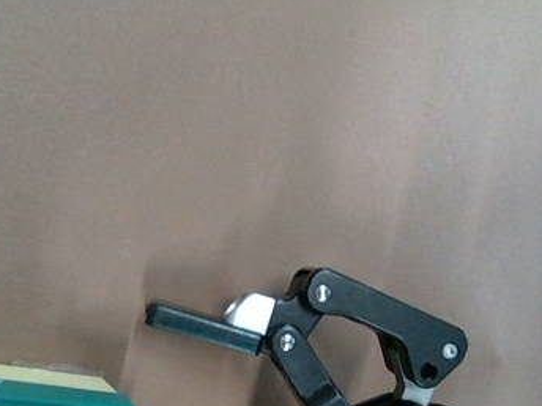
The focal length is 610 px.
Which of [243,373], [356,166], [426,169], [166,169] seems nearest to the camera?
[166,169]

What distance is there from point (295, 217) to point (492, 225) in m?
0.129

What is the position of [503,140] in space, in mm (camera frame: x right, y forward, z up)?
(119, 319, 31)

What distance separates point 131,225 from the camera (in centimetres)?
20.7

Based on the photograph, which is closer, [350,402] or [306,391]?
[306,391]

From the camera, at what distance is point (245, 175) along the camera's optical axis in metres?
0.232

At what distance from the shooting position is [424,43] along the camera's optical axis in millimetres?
281

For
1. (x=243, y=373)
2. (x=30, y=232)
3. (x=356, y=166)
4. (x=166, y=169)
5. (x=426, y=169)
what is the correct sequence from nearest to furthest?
(x=30, y=232) → (x=166, y=169) → (x=243, y=373) → (x=356, y=166) → (x=426, y=169)

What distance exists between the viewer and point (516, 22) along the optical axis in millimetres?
316

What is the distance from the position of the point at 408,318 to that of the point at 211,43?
0.116 m

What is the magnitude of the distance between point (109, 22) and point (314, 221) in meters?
0.108

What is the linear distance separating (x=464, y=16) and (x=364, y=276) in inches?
5.11

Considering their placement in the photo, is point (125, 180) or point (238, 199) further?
point (238, 199)

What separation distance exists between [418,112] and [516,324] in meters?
0.143

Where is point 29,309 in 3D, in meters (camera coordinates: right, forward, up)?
(-0.077, 0.189, -0.034)

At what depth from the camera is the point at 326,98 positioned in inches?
9.90

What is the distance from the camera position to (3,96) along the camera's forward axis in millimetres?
182

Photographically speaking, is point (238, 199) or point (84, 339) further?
point (238, 199)

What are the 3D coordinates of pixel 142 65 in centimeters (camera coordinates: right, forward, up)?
(-4.2, 20.6, 4.5)

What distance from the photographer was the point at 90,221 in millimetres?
199

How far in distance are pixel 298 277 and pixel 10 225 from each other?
0.309 ft

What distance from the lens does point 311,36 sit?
24.5 centimetres

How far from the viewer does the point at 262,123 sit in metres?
0.235
